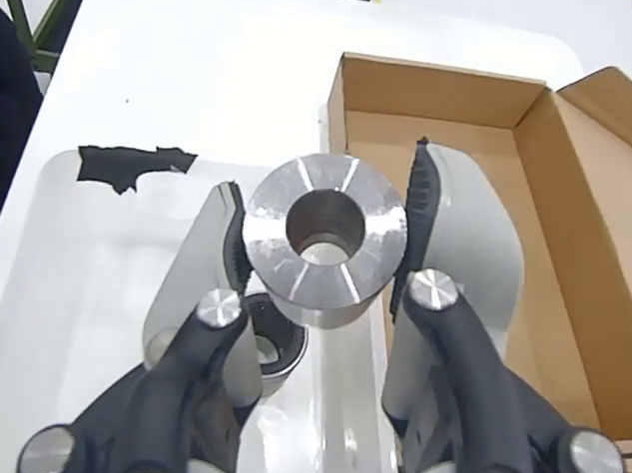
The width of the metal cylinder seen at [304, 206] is 1.5 inches.
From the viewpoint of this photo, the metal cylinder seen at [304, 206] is 4.6 inches away.
